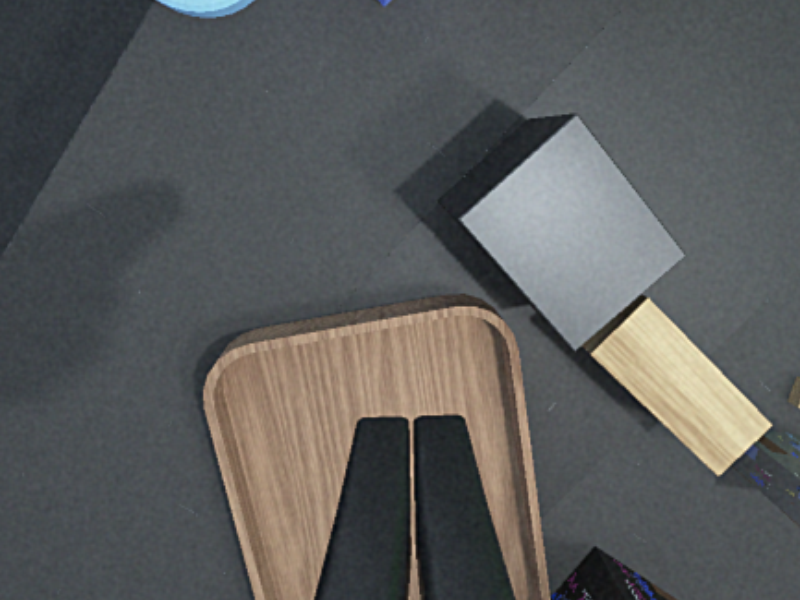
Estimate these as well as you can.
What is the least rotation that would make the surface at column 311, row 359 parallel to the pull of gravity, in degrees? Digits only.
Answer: 90
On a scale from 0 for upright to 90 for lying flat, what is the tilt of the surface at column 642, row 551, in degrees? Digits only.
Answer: 90
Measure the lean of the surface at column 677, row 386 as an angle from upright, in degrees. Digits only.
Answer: 90
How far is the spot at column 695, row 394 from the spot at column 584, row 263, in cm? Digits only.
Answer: 12
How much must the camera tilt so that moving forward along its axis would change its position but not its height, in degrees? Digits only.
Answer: 75
